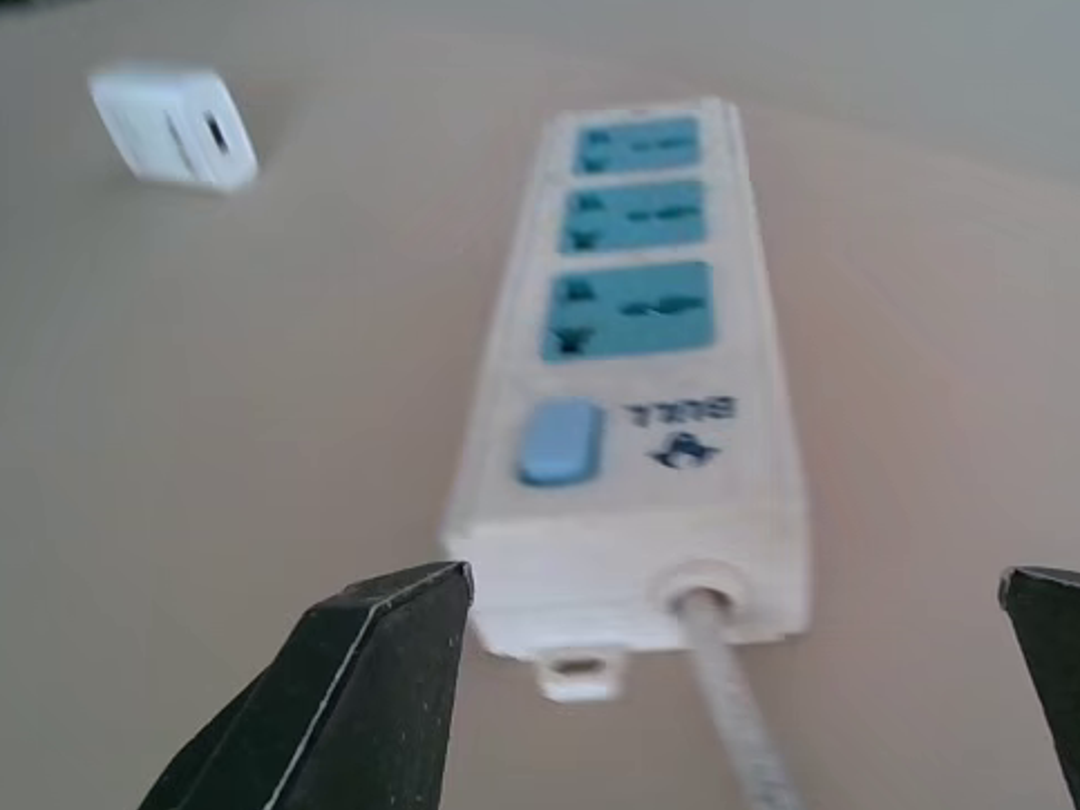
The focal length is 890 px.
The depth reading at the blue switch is 7 inches.
